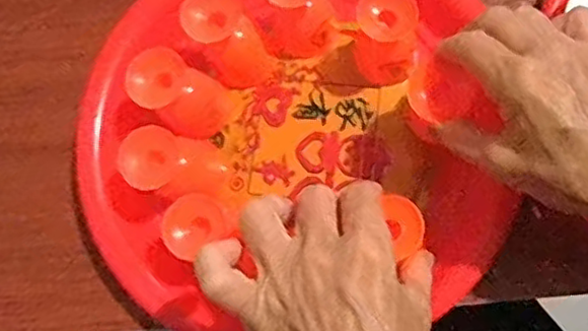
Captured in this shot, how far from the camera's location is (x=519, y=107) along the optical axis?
282 mm

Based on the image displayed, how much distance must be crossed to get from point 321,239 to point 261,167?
12.4 centimetres

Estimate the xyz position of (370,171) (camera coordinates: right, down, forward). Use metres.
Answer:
(0.048, 0.003, 0.409)

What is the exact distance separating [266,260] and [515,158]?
0.123m

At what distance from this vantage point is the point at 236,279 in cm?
30.5

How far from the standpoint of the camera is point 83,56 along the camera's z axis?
0.461 metres

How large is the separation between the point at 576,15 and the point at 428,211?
0.142 meters

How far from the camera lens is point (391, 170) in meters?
0.406

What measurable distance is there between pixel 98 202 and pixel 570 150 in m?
0.270

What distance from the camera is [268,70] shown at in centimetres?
43.1

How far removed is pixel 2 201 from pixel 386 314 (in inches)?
10.67

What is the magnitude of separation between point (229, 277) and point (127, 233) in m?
0.131

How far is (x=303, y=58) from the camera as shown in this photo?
1.405 feet

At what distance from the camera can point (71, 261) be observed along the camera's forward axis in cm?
43.8

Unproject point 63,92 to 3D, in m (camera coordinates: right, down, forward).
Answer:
(-0.140, -0.046, 0.456)

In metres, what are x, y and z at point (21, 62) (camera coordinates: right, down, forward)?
(-0.167, -0.065, 0.467)

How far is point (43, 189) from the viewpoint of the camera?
446 millimetres

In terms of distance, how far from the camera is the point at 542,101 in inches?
10.94
